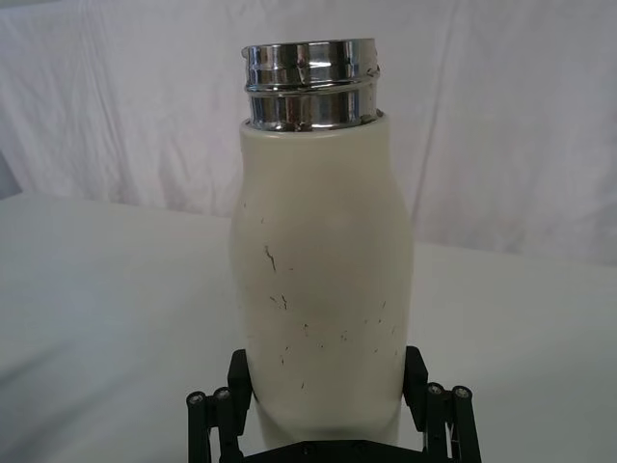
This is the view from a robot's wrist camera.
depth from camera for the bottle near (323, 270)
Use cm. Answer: 11.8
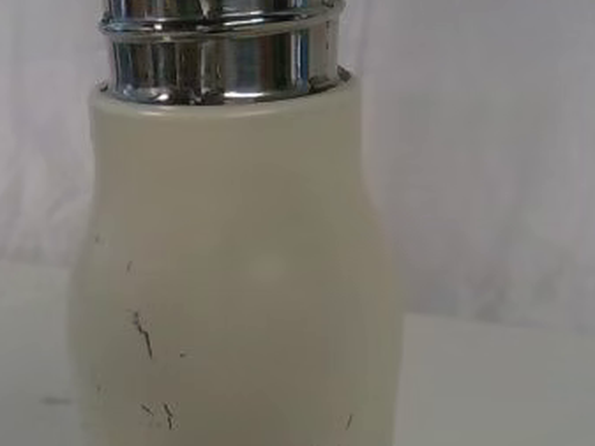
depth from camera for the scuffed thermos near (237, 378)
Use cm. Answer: 11.7
